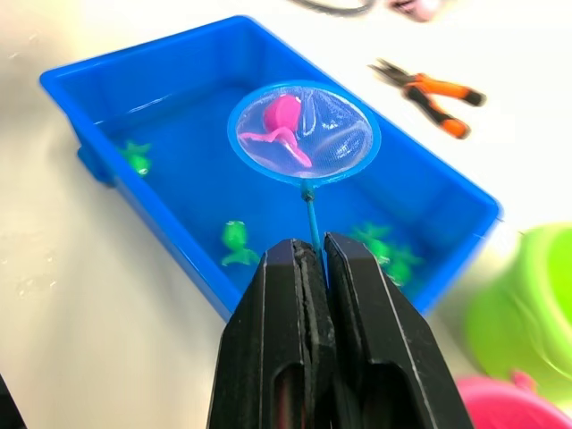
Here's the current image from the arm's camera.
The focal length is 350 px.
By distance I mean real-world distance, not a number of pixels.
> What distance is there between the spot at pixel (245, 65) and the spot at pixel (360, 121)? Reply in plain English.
Straight line: 21.6cm.
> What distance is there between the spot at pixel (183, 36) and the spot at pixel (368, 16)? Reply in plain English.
Straight line: 35.4cm.
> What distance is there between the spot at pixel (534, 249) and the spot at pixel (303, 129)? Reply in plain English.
Straight line: 15.5cm.
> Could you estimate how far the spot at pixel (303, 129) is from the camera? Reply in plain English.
18.4cm or so.
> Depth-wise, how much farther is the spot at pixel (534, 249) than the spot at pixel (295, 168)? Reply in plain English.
Around 3.8cm deeper.
